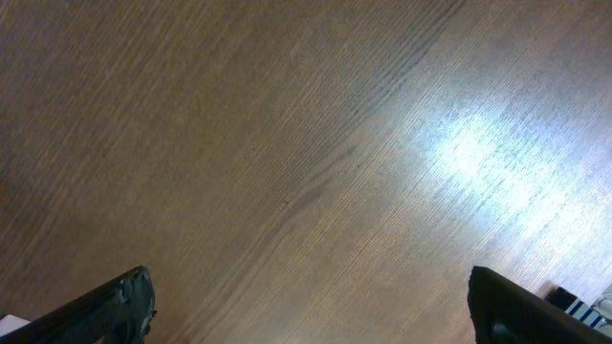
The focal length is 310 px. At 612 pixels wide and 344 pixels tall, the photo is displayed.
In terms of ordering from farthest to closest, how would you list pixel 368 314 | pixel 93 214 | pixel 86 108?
pixel 368 314
pixel 93 214
pixel 86 108

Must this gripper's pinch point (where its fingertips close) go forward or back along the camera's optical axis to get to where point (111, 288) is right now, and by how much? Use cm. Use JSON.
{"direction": "back", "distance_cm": 1.8}

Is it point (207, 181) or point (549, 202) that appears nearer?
point (207, 181)

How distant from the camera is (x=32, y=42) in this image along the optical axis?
23.1 cm

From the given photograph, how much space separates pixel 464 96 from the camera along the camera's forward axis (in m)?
0.295

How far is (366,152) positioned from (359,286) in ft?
0.470

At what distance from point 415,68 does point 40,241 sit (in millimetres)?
363

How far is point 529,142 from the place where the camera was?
318 millimetres

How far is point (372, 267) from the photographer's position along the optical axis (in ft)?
1.061

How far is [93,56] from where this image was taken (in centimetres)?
23.9

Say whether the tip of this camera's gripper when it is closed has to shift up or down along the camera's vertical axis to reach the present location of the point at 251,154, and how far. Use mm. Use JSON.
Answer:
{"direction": "up", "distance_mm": 50}

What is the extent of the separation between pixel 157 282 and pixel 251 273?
0.287ft

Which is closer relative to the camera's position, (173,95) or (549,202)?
(173,95)

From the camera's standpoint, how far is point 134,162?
0.860 feet

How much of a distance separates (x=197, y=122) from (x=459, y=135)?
247mm

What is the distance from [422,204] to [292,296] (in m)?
0.163

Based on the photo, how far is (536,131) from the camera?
1.037 ft

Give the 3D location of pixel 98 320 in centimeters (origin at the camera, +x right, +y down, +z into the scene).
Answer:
(-4.7, 3.4, 7.0)

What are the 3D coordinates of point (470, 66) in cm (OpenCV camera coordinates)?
(15.7, -9.8, 28.9)

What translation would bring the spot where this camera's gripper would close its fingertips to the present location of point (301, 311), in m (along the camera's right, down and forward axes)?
(-0.001, 0.111, 0.228)

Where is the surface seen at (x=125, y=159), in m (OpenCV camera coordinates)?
(-0.150, -0.010, 0.260)

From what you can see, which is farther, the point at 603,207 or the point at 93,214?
the point at 603,207

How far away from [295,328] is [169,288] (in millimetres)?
136

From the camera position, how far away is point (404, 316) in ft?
1.135

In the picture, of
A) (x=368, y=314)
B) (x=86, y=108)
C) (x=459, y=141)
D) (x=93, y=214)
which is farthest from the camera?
(x=368, y=314)

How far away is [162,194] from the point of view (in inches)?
10.70

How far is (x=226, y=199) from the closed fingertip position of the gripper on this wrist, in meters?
0.200
